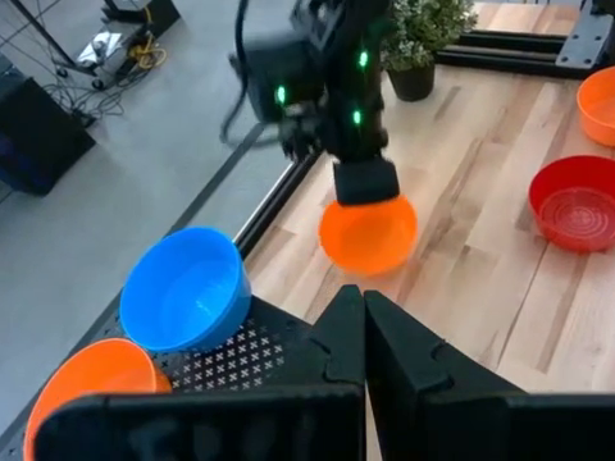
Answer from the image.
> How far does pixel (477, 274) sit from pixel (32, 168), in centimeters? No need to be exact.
About 263 cm.
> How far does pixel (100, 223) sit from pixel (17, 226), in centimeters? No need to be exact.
About 62 cm.
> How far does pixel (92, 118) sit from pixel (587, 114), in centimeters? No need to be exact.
About 293 cm.
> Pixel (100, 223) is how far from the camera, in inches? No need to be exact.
86 in or so.
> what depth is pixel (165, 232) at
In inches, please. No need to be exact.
It's 78 in away.
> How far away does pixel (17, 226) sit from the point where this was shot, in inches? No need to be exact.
Somewhere near 95 in.
